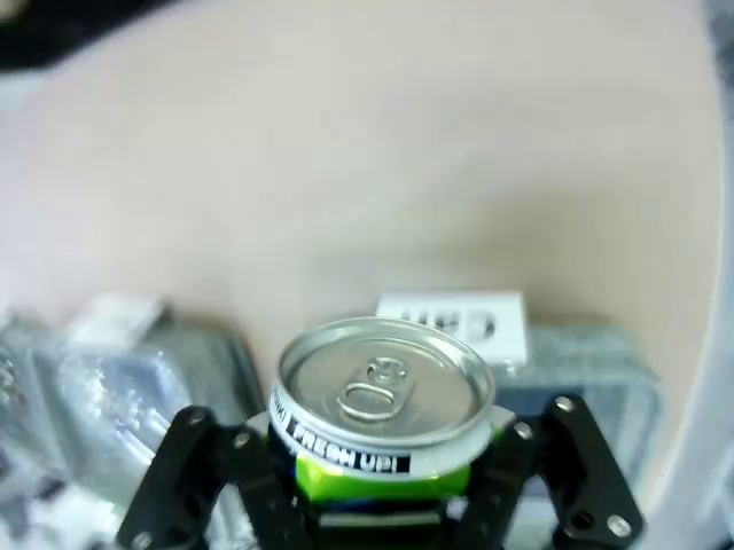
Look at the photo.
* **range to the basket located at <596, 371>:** 9.4 inches
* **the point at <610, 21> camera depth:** 9.4 inches
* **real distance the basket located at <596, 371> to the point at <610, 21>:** 10.3 inches
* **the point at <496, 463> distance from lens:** 3.6 inches
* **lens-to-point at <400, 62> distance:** 11.4 inches
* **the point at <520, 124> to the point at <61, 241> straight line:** 20.7 inches
